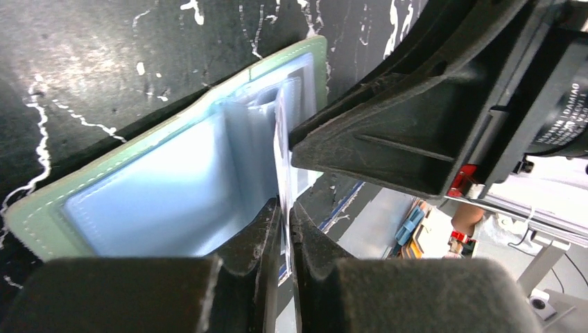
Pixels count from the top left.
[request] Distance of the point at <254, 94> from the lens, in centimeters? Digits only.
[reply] 14
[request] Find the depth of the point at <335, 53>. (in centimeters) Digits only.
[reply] 20
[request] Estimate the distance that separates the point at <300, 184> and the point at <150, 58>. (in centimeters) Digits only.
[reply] 13
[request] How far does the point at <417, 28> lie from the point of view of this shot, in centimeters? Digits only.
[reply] 16
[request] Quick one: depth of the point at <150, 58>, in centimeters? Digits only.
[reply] 10
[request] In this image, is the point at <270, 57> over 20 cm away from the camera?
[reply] No
